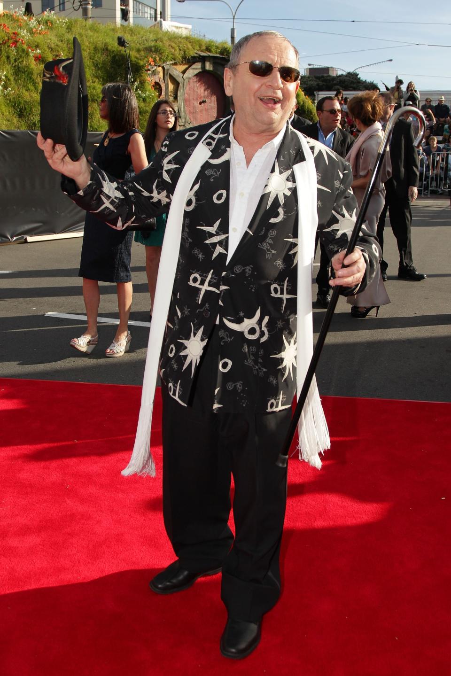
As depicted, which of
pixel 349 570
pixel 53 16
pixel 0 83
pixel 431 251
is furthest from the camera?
pixel 53 16

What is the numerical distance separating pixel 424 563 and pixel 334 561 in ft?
1.19

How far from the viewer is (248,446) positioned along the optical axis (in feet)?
7.25

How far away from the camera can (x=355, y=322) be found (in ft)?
20.6

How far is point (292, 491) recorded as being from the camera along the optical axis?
10.7 ft

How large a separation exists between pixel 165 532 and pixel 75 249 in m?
7.91

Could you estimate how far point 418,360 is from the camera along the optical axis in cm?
527

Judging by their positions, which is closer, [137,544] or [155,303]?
[155,303]

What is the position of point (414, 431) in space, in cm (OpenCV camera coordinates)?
(112, 56, 391)

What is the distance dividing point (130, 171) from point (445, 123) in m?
19.2

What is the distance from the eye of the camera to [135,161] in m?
4.85

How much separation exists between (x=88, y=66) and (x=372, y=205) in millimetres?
13500

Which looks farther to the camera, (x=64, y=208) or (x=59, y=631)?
(x=64, y=208)

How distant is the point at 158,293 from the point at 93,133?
10300 millimetres

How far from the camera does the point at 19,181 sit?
10781mm

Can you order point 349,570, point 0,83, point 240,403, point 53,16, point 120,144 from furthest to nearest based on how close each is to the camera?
point 53,16 → point 0,83 → point 120,144 → point 349,570 → point 240,403

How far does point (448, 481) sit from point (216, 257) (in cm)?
192

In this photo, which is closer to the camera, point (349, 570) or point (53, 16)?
point (349, 570)

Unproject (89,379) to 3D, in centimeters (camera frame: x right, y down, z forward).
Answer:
(-99, 30, 478)

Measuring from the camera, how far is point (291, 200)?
2.09m

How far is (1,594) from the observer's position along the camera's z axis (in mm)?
2490

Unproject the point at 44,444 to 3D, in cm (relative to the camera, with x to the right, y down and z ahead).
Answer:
(-102, 60, 372)

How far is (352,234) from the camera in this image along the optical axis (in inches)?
77.3
